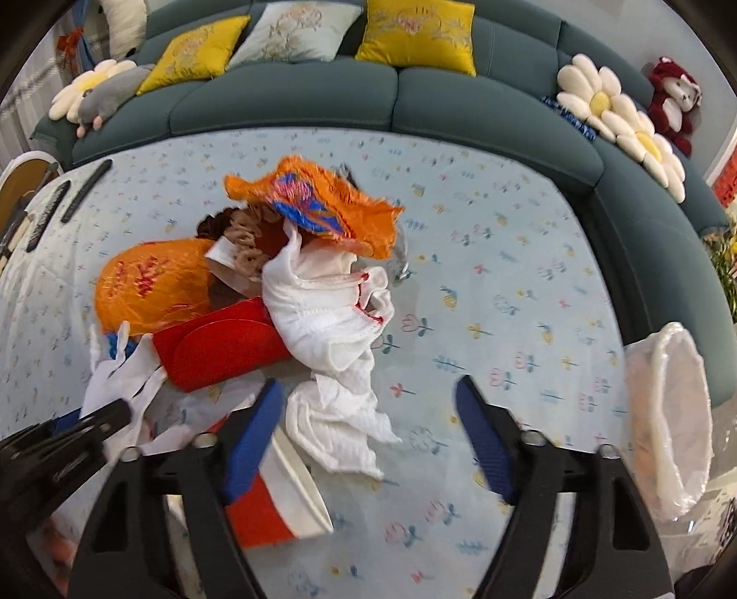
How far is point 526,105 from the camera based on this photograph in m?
0.65

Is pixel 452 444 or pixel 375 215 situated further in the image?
pixel 375 215

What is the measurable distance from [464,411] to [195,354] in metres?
0.16

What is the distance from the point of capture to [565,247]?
281mm

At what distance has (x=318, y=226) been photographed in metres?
0.16

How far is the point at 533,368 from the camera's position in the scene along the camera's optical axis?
20.6 centimetres

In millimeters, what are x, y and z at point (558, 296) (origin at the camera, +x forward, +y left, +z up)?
(244, -190, 14)

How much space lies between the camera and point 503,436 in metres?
0.07

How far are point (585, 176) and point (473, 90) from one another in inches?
17.30

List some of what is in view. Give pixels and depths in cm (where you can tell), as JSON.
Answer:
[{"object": "teal sofa", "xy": [369, 97], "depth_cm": 60.5}, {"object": "white plastic bag", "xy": [668, 415]}, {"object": "torn orange wrapper", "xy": [332, 208], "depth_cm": 20.2}, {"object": "red-and-white paper cup", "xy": [277, 502], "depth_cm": 12.1}]

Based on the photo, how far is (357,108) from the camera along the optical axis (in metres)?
0.61

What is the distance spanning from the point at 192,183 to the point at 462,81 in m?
0.86

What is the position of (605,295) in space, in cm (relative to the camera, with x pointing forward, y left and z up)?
(25.4, -27.9, 1.7)

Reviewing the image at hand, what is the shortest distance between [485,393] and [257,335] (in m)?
0.17

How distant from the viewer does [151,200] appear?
0.27m

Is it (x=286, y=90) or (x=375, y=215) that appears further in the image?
(x=286, y=90)

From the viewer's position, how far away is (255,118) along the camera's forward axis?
2.020ft

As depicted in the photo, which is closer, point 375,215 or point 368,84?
point 375,215
